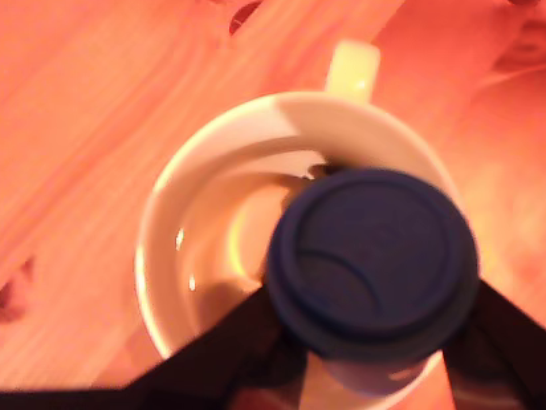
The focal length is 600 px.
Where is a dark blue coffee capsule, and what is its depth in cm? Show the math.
Position in the image: (373, 263)
Edge pixels: (290, 203), (454, 334)
Size in the image = √((454 - 290)² + (334 - 203)²) = 210 px
True size ≈ 3.5 cm
Distance = focal length · true size / size in the image = 600 · 3.5 / 210 = 10.0 cm
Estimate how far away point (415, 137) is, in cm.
15.8
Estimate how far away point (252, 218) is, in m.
0.220
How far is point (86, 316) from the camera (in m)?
0.213
